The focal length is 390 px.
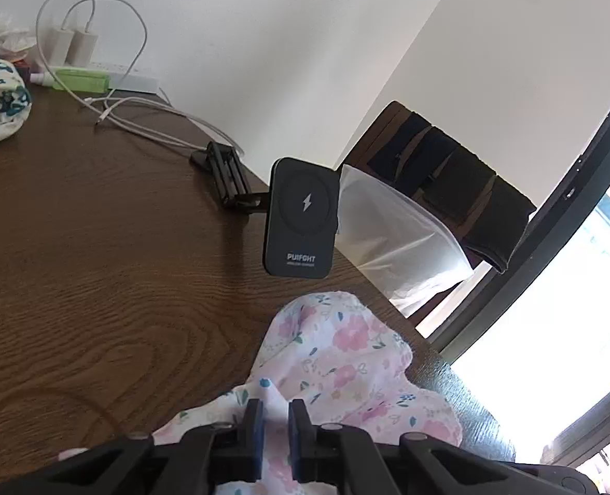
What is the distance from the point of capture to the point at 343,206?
2.388 feet

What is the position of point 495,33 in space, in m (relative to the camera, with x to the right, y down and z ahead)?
(0.570, -0.670, 0.929)

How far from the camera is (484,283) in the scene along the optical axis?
1.08 m

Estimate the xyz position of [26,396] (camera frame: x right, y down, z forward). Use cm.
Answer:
(-12.9, 6.4, 13.5)

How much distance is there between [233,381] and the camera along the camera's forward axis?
21.1 cm

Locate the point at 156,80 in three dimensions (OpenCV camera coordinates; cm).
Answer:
(-24.4, -30.0, 58.8)

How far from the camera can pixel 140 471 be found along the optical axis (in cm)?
7.1

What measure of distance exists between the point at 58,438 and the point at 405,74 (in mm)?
1242

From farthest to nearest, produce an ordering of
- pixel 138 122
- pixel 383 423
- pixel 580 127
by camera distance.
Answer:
pixel 580 127 > pixel 138 122 > pixel 383 423

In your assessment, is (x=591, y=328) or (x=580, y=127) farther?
(x=591, y=328)

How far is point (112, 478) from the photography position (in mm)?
62

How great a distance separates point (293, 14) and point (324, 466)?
0.88 metres

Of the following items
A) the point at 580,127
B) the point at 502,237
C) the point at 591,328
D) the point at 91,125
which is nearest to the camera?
the point at 91,125

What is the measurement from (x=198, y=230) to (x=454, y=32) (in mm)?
1096

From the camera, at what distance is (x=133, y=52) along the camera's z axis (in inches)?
22.39

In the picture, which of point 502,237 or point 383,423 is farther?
point 502,237

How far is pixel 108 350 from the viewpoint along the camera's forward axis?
182 millimetres

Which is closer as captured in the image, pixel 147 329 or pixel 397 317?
pixel 147 329

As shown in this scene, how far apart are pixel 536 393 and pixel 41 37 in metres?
1.62

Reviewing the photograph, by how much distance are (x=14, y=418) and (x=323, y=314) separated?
173mm

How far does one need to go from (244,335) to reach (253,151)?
0.79 metres

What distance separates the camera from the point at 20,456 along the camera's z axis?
0.365 ft

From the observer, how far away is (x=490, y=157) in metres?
1.03
